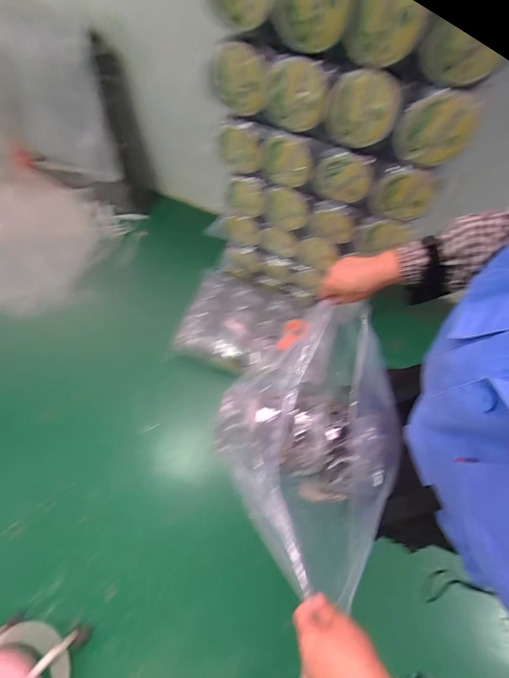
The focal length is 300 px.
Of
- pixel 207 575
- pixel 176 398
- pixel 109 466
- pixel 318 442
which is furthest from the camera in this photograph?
pixel 176 398

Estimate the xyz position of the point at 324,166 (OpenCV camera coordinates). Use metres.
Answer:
(0.201, -0.494, 0.874)

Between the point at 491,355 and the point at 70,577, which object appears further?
the point at 70,577

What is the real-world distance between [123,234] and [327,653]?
195.4cm

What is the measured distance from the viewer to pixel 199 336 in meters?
1.331

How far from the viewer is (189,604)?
110.9 cm

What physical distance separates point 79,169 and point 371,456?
1.873 m

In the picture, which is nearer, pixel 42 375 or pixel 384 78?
pixel 384 78

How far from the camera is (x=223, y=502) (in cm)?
132.9

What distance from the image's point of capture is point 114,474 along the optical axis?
1320 millimetres

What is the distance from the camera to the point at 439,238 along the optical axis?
433 mm

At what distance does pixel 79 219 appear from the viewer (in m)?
1.676

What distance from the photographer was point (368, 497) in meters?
0.646

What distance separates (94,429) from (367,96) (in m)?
1.535

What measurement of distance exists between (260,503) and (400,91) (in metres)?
0.907

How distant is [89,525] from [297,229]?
1.381m

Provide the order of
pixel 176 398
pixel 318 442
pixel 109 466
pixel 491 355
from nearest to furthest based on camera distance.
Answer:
pixel 491 355, pixel 318 442, pixel 109 466, pixel 176 398

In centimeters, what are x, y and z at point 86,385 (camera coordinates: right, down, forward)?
(-77.1, 21.2, 139.9)

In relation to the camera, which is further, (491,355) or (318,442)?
(318,442)

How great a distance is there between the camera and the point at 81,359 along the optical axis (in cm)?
148.0

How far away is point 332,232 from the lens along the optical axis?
3.459 feet

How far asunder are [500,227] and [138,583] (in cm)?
145.1

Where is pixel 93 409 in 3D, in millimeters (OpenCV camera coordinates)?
(-735, 324, 1395)
